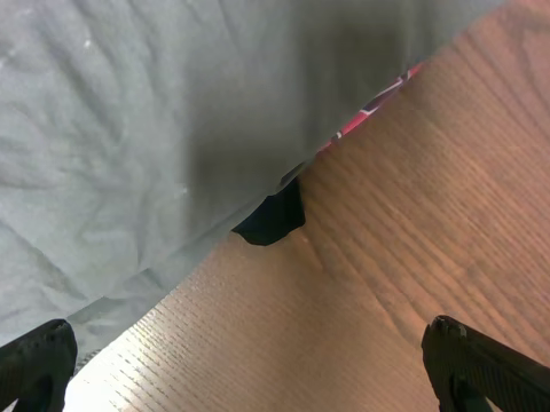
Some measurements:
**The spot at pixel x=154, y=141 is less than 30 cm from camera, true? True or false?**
True.

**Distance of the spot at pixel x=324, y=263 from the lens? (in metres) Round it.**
Somewhere near 0.27 m.

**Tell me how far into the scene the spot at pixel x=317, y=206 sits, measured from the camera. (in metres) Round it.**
I'd say 0.27 m.

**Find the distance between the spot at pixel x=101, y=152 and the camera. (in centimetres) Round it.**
Estimated at 20 cm.

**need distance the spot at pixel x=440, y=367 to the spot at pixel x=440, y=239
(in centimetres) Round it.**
Around 22 cm, point to point.

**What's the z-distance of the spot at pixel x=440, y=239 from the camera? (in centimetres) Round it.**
It's roughly 29 cm from the lens.

